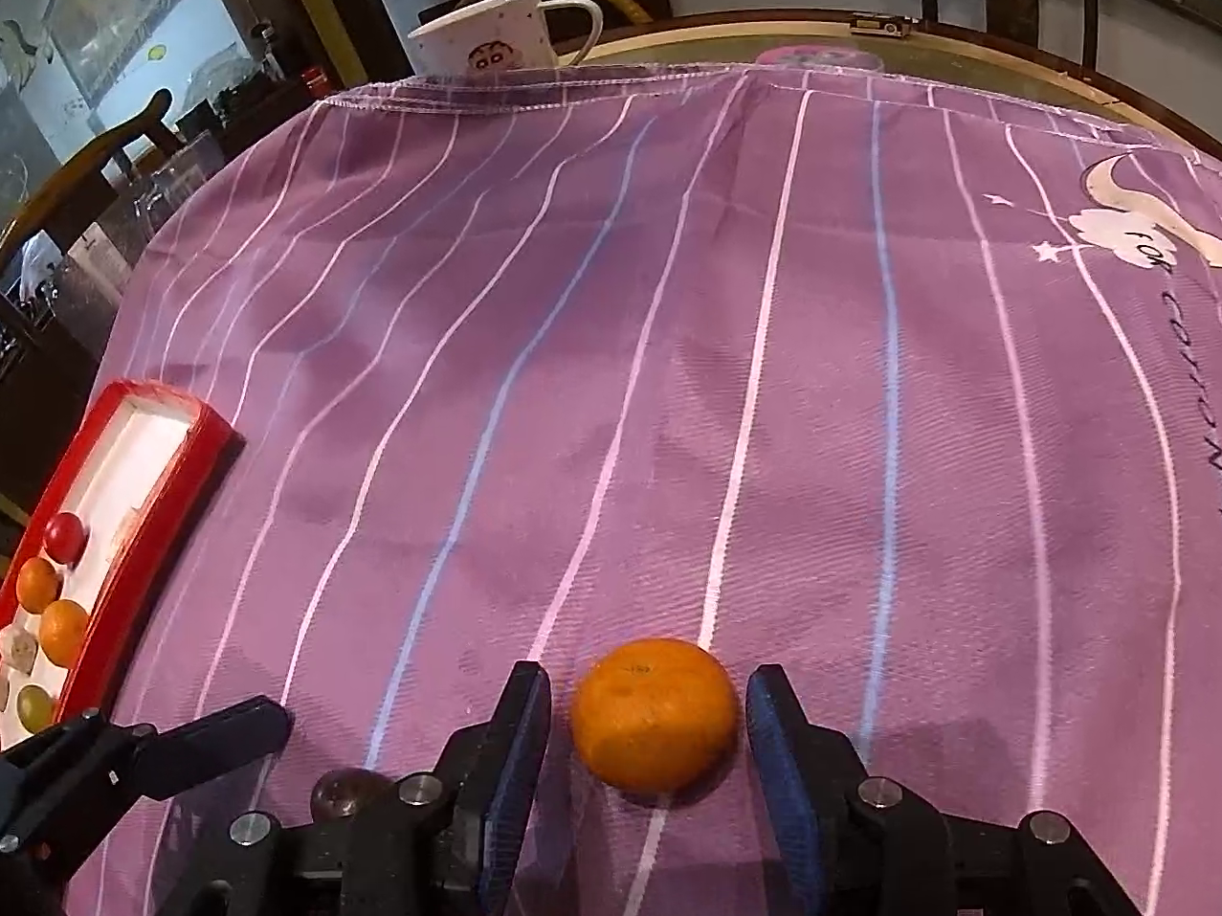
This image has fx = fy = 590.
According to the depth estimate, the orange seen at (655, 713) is 0.11 metres from the camera.
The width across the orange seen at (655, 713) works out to 0.03 metres.
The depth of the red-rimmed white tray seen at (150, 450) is 0.26 metres.
